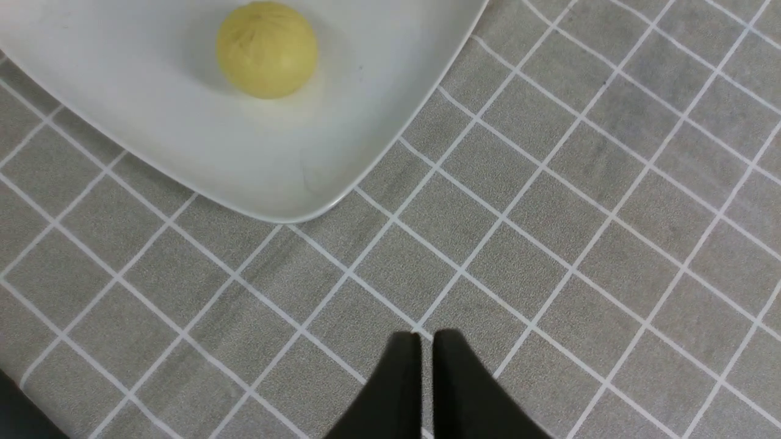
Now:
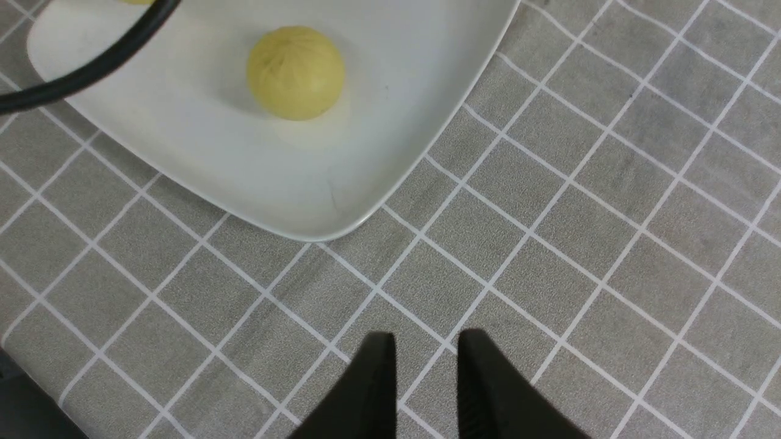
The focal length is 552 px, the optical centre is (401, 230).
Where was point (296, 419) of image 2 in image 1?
[266, 403]
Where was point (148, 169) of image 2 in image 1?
[113, 146]
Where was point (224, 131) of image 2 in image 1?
[193, 109]
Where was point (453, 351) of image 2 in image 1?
[425, 335]
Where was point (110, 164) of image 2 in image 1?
[73, 141]
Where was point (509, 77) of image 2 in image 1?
[484, 61]
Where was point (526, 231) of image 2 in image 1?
[499, 216]
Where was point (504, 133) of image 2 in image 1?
[478, 117]
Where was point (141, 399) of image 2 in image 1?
[105, 382]
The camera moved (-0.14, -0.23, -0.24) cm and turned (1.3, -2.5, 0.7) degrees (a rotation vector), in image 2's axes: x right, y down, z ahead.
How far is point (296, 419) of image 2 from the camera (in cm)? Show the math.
Match in image 1: (266, 403)
Lens distortion: small
With the camera's turn undone = (266, 403) rotated by (-1.3, 2.5, -0.7) degrees = (293, 417)
Shift in x = 293 - 296 = -3 px, too small to triangulate
Depth by eye ≈ 29.4 cm
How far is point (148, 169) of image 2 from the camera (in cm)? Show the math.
Match in image 1: (113, 146)
Lens distortion: small
With the camera's turn undone = (113, 146) rotated by (-1.3, 2.5, -0.7) degrees = (143, 164)
Shift in x = 143 - 148 = -5 px, too small to triangulate
Depth by eye ≈ 33.4 cm
